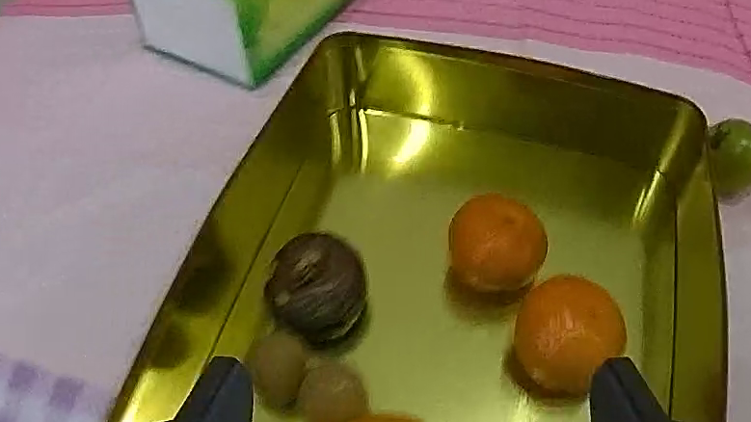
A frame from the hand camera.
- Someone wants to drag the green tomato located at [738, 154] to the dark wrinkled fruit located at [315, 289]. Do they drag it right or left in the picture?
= left
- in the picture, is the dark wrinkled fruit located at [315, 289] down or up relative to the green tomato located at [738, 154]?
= down
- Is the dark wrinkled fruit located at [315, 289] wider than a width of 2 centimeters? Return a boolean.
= True
